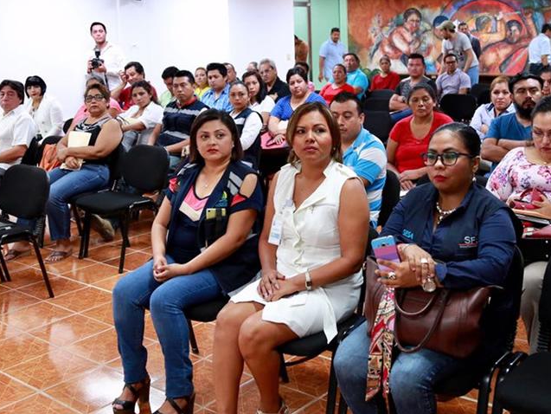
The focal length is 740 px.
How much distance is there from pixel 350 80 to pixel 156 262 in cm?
775

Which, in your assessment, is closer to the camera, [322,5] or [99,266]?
[99,266]

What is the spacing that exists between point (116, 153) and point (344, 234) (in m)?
3.39

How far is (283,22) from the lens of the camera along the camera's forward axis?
11.7 metres

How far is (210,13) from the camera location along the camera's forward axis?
35.0 feet

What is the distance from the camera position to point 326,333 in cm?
256

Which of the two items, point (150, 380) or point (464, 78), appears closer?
point (150, 380)

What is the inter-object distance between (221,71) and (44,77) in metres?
3.11

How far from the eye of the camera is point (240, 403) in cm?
304

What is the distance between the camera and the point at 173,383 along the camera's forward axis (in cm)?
283

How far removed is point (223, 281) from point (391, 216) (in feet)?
2.49

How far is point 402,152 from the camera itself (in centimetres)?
485

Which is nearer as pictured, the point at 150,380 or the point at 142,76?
the point at 150,380

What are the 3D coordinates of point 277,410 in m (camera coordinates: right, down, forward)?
(0.01, 0.72, 2.65)

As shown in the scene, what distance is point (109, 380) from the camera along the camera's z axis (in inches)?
132

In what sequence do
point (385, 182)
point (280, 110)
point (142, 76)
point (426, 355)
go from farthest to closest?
1. point (142, 76)
2. point (280, 110)
3. point (385, 182)
4. point (426, 355)

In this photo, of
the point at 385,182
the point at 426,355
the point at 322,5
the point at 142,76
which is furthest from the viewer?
the point at 322,5

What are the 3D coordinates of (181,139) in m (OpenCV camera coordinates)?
(-0.84, -0.60, 6.66)

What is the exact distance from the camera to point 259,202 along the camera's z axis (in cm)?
306

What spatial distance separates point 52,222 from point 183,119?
1716 mm

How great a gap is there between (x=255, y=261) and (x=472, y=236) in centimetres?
101

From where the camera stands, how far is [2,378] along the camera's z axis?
136 inches

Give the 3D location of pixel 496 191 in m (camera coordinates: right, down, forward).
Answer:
(1.05, -0.07, 3.49)
